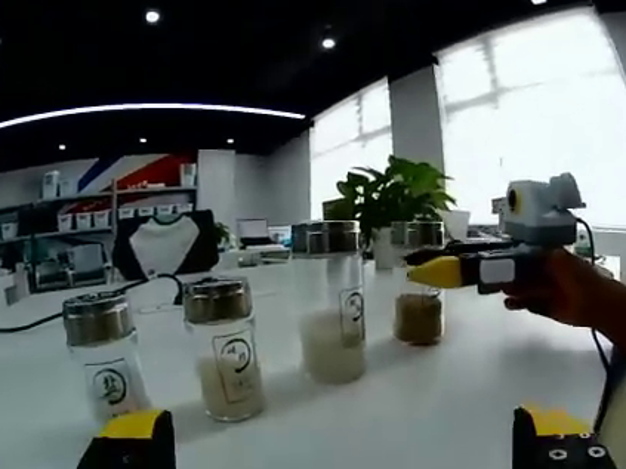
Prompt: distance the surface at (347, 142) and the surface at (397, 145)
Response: 1.0 metres.

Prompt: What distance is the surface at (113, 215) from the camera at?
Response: 4.2 metres.

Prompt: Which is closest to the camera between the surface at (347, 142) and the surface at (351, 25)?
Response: The surface at (351, 25).

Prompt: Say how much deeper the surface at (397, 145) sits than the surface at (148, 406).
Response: 2.9 metres.

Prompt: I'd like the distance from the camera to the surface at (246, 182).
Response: 5.6 metres.

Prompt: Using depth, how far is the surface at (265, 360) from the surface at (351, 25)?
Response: 3.3 metres.

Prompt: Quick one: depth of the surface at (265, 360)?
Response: 0.3 metres.

